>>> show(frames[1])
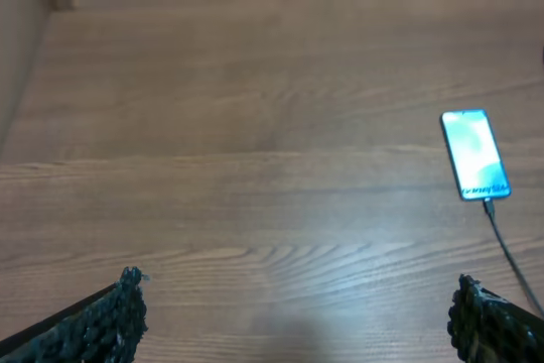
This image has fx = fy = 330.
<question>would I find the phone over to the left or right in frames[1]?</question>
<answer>right</answer>
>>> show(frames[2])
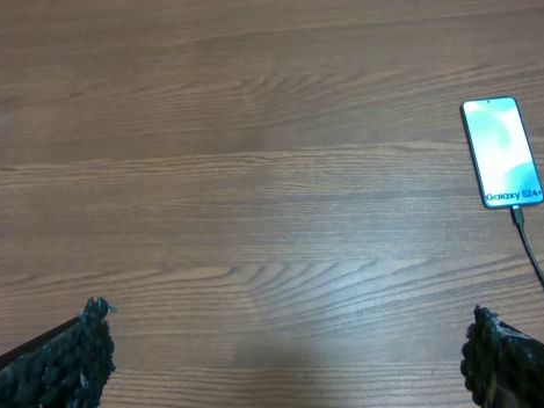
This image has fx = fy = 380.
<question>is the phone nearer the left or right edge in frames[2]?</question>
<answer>right</answer>
